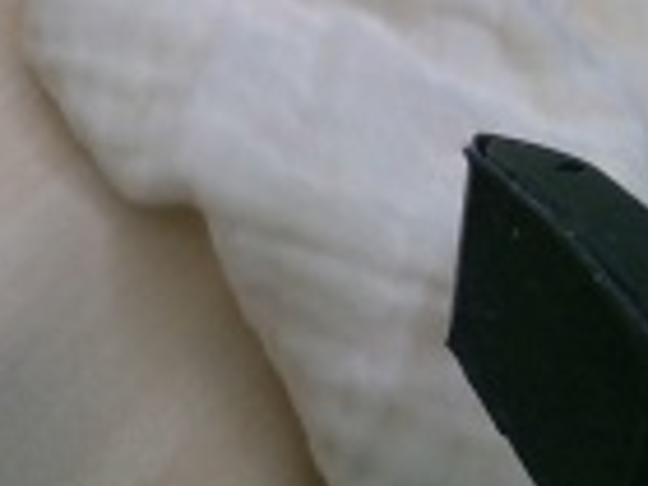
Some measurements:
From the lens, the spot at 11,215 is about 0.14 m away.
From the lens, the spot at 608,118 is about 0.14 m away.
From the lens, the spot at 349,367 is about 0.11 m away.
